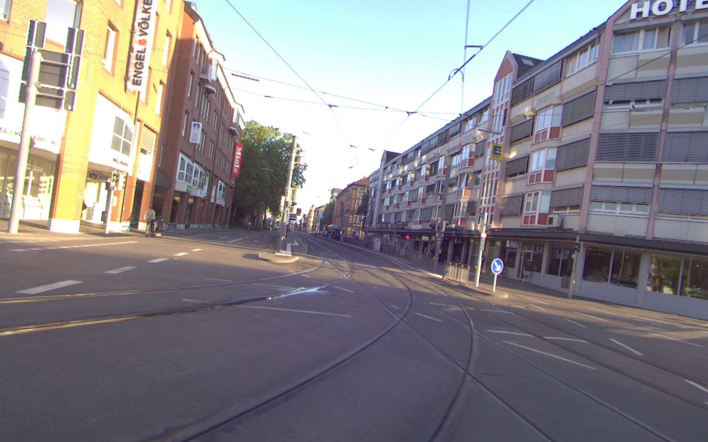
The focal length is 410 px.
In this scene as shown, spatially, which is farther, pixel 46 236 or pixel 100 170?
pixel 100 170

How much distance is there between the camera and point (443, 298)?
12891mm

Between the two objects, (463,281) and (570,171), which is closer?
(463,281)

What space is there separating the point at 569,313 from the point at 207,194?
4182 centimetres

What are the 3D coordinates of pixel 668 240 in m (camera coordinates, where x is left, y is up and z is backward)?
(-17.25, -1.04, -22.41)

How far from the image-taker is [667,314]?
2129cm

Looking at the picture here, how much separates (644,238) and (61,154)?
29930 millimetres

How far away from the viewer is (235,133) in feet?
191

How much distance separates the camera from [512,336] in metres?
8.09

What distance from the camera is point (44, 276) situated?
7.44 m

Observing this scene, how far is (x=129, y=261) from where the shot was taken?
11269mm

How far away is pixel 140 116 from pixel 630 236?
29532 mm

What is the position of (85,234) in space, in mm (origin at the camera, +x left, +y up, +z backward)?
(12420, -622, -18547)

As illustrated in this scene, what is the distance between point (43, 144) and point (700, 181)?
3178 cm

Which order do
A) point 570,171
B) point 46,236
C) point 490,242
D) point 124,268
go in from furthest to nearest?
point 490,242
point 570,171
point 46,236
point 124,268

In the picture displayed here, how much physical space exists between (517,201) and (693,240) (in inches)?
477

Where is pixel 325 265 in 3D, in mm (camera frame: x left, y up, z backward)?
(1399, -2072, -19492)

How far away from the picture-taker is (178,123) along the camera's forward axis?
32.9 m

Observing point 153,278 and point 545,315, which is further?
point 545,315

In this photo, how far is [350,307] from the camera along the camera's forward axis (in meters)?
8.67

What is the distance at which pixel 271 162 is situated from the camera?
3120 inches

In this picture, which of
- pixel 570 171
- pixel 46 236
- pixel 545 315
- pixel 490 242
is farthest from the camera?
pixel 490 242

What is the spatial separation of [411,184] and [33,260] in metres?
56.0
